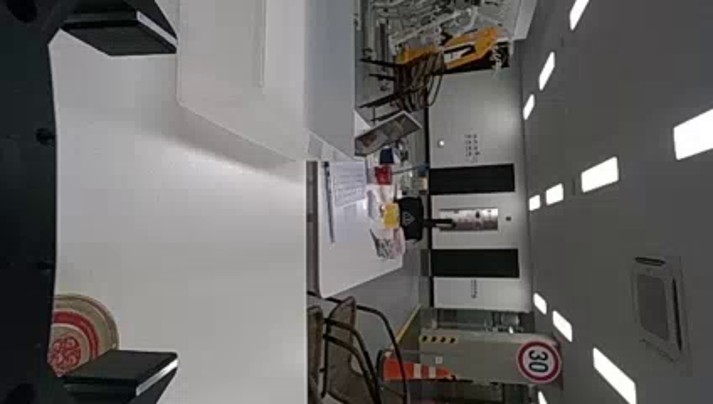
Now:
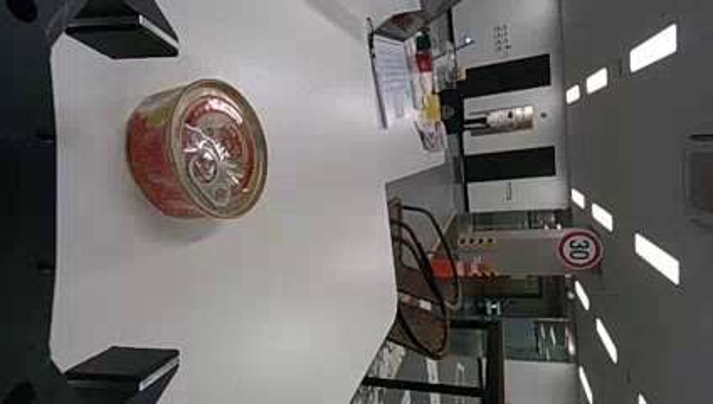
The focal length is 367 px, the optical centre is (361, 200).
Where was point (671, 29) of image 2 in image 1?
[613, 161]
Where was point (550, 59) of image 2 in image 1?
[515, 169]
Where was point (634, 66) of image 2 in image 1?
[585, 187]
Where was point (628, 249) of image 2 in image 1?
[586, 364]
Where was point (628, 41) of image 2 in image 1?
[579, 163]
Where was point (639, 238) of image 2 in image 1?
[597, 352]
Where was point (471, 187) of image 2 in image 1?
[437, 281]
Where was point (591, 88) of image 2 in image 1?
[549, 200]
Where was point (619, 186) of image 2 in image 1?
[577, 296]
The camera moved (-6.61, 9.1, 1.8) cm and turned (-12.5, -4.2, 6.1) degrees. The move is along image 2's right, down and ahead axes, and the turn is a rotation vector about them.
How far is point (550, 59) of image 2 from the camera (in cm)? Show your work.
Same point in image 1: (515, 169)
Lens distortion: small
With the camera's turn undone = (515, 169) rotated by (12.5, 4.2, -6.1) degrees = (547, 63)
Disparity in y = 63 - 59 = 4 px, too small to triangulate
Depth by eye: about 702.0 cm
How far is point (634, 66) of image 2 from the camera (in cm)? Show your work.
Same point in image 1: (585, 187)
Lens distortion: small
With the camera's turn undone = (585, 187) rotated by (12.5, 4.2, -6.1) degrees = (627, 74)
Disparity in y = 74 - 66 = 8 px, too small to triangulate
Depth by eye: about 425.4 cm
